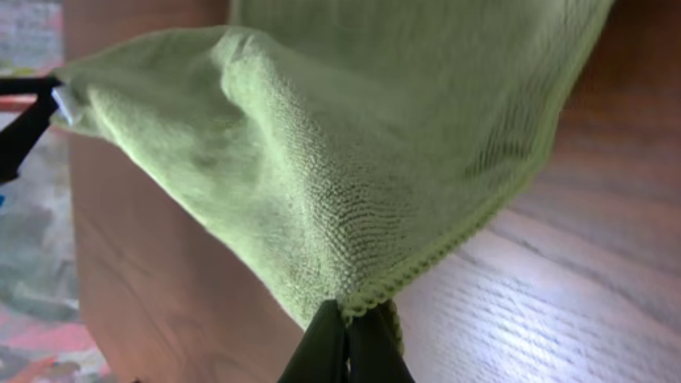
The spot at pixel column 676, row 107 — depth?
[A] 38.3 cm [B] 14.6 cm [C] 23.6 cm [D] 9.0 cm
B
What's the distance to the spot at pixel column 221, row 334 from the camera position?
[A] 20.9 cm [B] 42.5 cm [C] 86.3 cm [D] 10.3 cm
B
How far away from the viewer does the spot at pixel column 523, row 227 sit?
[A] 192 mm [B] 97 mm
A
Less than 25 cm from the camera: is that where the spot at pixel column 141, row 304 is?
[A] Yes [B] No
B
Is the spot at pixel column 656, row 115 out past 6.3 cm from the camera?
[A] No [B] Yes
B
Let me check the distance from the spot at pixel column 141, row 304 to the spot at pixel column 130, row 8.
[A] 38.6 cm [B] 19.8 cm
A
